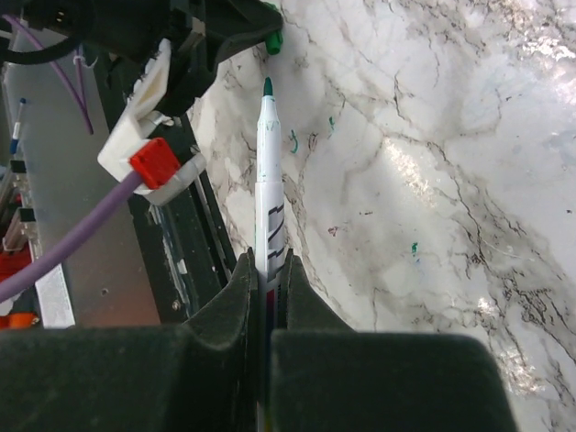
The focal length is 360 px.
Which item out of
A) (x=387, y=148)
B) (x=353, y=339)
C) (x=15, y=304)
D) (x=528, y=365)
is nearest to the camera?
(x=353, y=339)

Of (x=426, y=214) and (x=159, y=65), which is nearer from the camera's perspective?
(x=159, y=65)

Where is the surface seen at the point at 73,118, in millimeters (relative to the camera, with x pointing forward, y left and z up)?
(583, 348, 158)

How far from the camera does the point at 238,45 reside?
250mm

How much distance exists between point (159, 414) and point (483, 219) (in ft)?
0.664

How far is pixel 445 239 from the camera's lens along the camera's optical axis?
20.8cm

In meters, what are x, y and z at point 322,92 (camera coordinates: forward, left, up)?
(0.263, -0.025, 0.090)

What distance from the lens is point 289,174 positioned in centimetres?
28.6

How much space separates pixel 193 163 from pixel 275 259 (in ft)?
0.287

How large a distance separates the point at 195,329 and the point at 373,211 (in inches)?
7.21

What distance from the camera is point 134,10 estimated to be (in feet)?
0.616

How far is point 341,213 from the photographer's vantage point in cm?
25.5

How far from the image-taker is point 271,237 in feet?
0.395

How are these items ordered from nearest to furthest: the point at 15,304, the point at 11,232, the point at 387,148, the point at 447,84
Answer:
the point at 447,84 < the point at 387,148 < the point at 11,232 < the point at 15,304

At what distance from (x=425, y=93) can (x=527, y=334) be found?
0.472 ft

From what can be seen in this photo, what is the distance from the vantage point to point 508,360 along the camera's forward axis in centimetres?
18.8

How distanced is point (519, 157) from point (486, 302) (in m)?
0.079

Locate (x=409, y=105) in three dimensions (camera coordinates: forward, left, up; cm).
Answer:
(22.0, -7.5, 6.8)

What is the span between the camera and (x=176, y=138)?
0.610ft

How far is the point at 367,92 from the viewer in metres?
0.238

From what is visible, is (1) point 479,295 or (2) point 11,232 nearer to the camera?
(1) point 479,295

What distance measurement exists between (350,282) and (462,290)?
0.074 meters

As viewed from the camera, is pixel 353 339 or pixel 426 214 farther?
pixel 426 214
